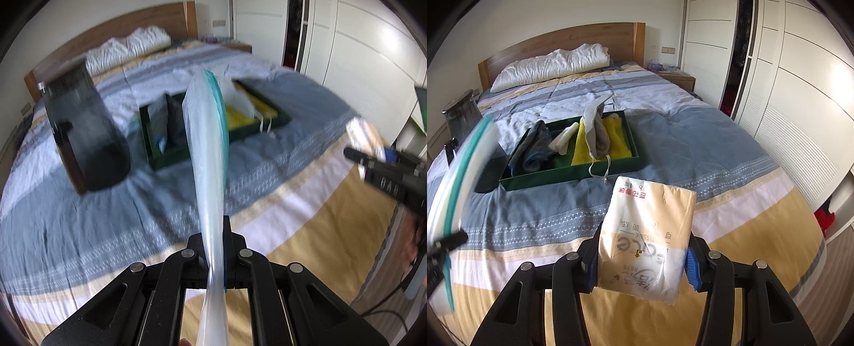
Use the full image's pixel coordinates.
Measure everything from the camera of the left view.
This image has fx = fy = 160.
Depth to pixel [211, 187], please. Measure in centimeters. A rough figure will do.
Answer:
Around 8 centimeters.
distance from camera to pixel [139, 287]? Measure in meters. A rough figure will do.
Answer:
Approximately 0.05 meters.
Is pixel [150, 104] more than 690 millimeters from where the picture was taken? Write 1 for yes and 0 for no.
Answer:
0
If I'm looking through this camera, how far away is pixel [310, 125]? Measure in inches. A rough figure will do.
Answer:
Maybe 12 inches.
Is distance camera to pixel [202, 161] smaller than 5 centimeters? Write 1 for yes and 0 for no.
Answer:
0
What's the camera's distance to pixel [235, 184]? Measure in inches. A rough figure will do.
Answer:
The depth is 9 inches.
